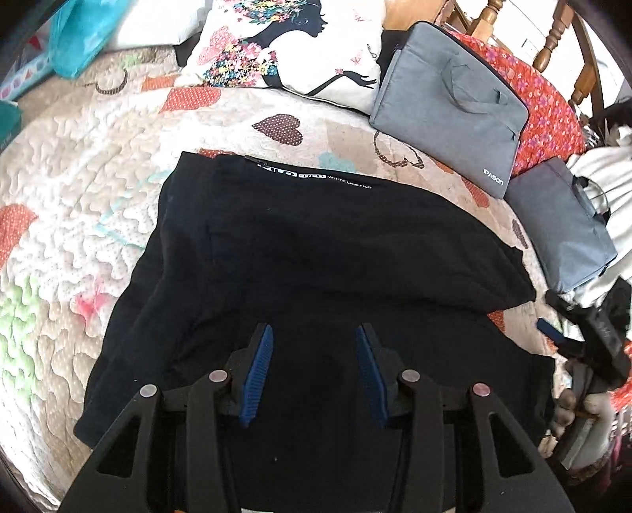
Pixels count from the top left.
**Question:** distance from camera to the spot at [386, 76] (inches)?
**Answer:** 13.1

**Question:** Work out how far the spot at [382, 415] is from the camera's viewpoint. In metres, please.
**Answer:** 0.065

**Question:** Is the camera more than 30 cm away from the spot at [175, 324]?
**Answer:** No

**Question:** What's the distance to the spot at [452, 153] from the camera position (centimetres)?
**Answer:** 40.2

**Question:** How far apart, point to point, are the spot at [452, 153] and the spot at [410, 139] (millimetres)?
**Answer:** 101

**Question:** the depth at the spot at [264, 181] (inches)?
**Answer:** 8.7

